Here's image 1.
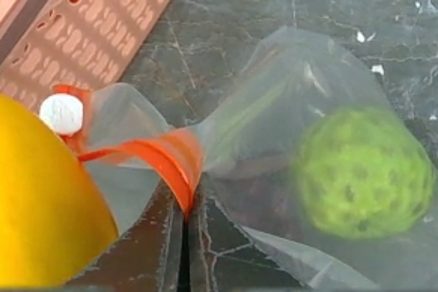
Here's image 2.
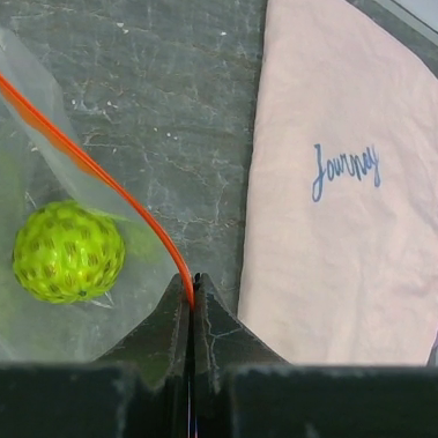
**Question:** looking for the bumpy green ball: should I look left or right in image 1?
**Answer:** Right.

